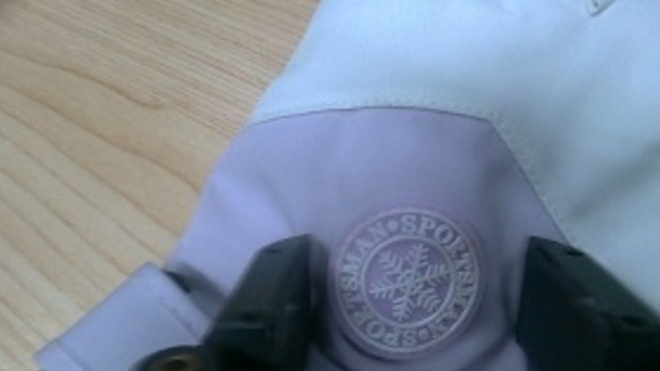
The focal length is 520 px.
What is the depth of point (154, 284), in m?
0.094
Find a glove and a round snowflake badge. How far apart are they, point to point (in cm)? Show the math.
Glove: pixel (580, 109), depth ≈ 10.4 cm
Round snowflake badge: pixel (405, 275), depth ≈ 9.3 cm
Offset in the image plane ≈ 4.9 cm
Depth offset = 10.4 - 9.3 = 1.1 cm
Total distance = √(offset in the image plane² + depth offset²) = √(4.9² + 1.1²) = 5.0 cm
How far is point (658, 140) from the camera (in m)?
0.101
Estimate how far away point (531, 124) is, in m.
0.102
